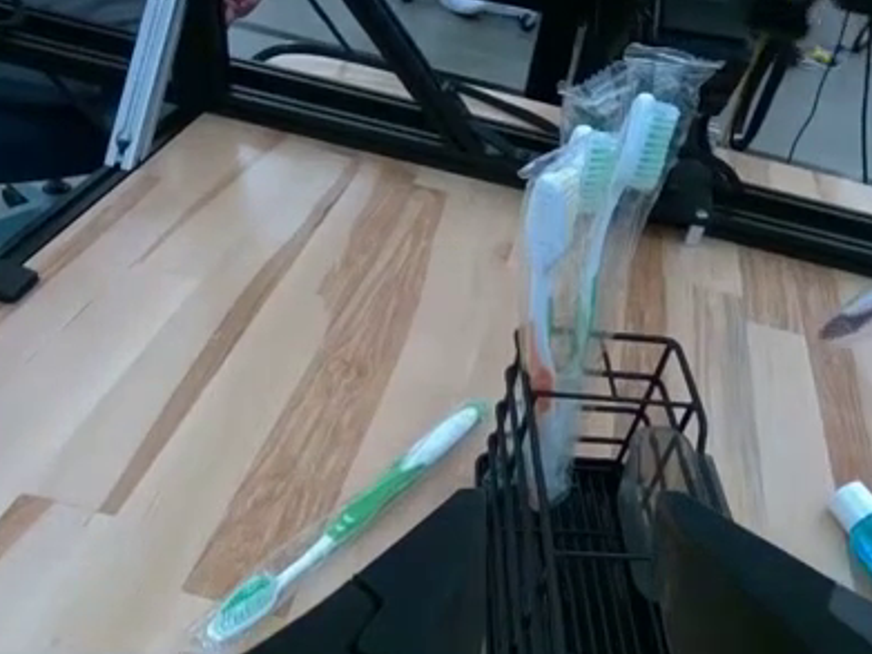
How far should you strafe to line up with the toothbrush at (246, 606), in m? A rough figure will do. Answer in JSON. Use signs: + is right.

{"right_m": -0.12}

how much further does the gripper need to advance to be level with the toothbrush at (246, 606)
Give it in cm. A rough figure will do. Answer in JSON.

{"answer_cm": 16}

